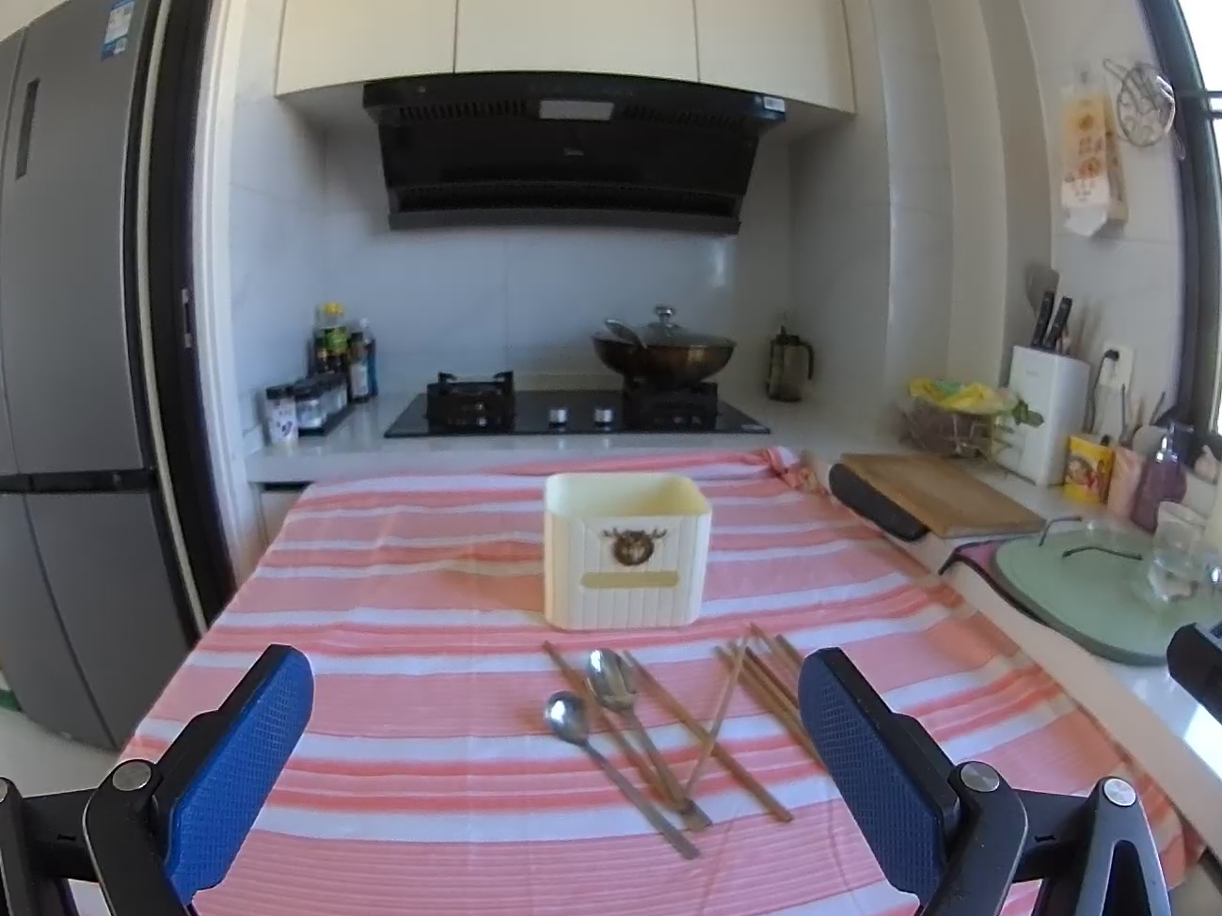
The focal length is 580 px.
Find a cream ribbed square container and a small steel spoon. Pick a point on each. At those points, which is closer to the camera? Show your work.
Cream ribbed square container: pixel (622, 540), depth ≈ 54.1 cm
Small steel spoon: pixel (564, 710), depth ≈ 43.4 cm
Depths: 43.4 < 54.1
Closer: small steel spoon
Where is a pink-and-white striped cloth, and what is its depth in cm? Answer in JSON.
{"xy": [423, 837], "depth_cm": 32.8}
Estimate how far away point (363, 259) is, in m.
1.40
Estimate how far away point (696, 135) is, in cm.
115.4
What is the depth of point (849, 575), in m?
0.66
